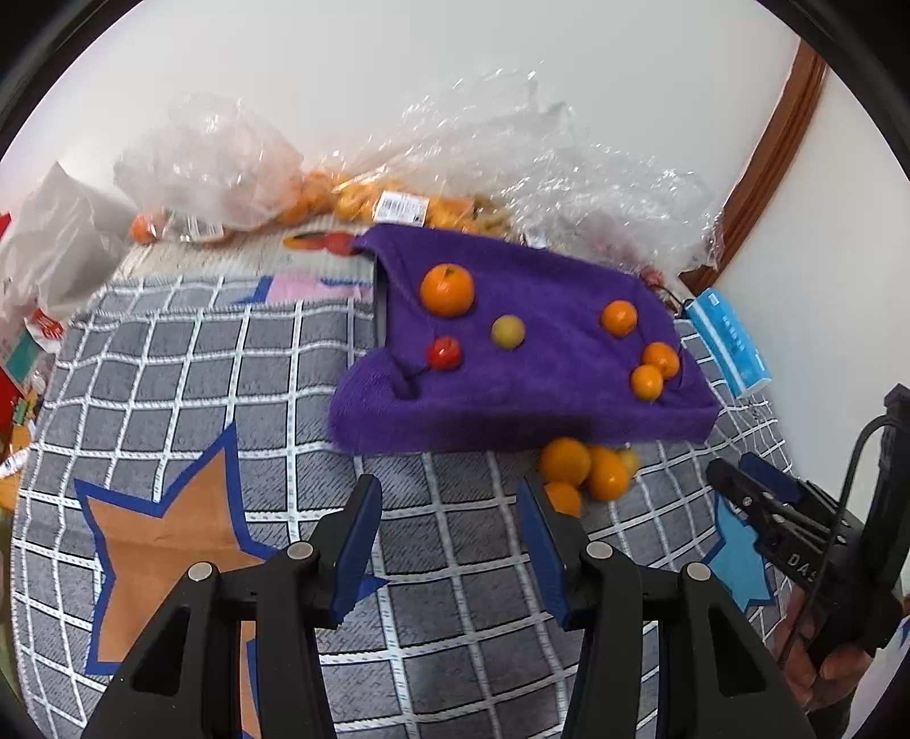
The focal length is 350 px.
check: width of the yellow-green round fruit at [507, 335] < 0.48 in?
nope

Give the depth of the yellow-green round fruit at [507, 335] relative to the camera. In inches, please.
10.4 in

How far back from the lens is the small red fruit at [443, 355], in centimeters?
23.5 cm

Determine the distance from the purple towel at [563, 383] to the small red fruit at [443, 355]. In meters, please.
0.106 m

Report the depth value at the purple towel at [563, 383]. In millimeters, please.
275 mm

